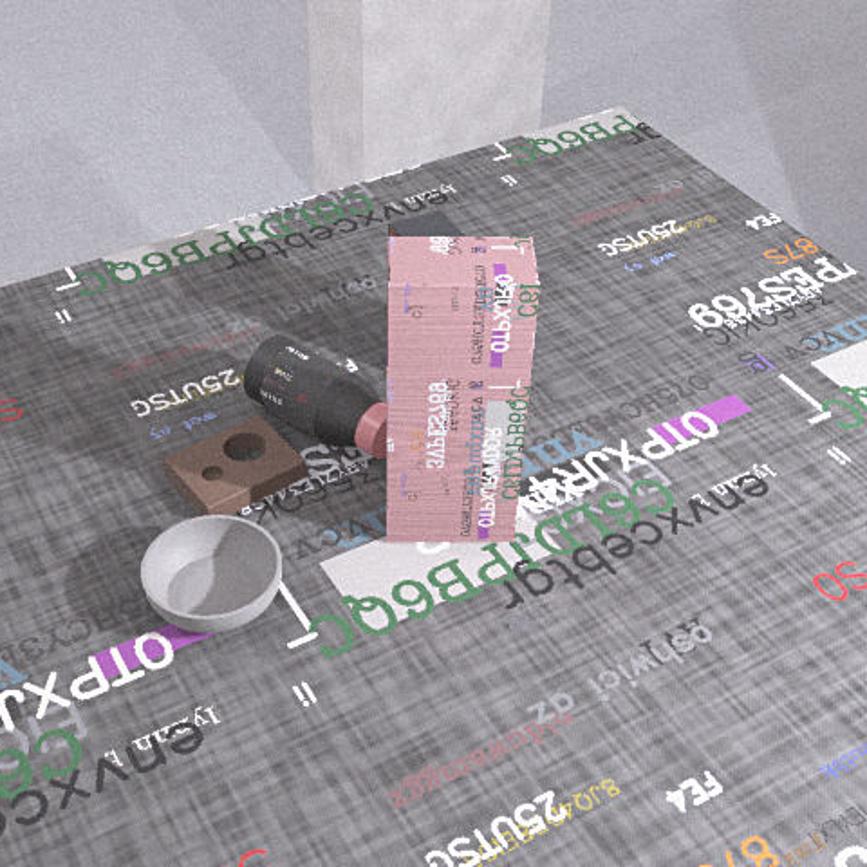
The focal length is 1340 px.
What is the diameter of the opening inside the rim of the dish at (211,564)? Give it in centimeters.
6.9 cm
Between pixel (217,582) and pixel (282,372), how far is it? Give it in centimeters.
14.0 cm
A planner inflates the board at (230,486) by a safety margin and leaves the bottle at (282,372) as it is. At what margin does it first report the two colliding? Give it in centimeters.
0.7 cm
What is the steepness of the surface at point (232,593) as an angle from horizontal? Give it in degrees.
0 degrees
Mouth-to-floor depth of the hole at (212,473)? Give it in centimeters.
0.5 cm
